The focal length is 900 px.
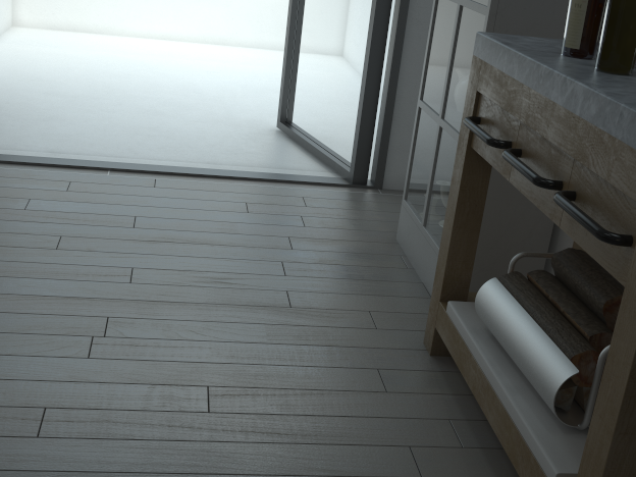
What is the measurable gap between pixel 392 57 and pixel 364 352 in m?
1.82

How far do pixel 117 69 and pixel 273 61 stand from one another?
1.50 m

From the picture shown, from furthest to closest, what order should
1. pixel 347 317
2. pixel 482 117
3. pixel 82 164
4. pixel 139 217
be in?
1. pixel 82 164
2. pixel 139 217
3. pixel 347 317
4. pixel 482 117

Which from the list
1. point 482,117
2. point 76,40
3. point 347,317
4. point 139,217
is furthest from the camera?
point 76,40

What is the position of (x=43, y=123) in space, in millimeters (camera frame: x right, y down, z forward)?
(-1451, -606, 4755)

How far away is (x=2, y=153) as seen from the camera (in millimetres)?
4185

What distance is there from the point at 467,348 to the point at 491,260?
716mm

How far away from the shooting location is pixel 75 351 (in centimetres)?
252

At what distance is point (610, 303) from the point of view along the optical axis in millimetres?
2106

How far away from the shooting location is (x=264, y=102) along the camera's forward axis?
587 cm

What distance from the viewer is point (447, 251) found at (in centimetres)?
263

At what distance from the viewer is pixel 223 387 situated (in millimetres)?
2431

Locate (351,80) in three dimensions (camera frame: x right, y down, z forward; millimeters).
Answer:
(795, -3810, 21716)

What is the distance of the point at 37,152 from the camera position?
14.0 feet

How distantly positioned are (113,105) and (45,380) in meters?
3.22

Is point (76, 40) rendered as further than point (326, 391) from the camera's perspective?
Yes

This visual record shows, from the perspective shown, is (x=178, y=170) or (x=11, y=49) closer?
(x=178, y=170)

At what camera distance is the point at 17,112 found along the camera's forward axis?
4.92 meters

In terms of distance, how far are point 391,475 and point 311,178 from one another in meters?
2.34

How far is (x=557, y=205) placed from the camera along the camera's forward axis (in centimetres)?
194

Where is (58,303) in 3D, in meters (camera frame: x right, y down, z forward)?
(-0.80, 0.20, 2.79)

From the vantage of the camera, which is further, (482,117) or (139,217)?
(139,217)

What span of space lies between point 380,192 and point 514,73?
83.0 inches
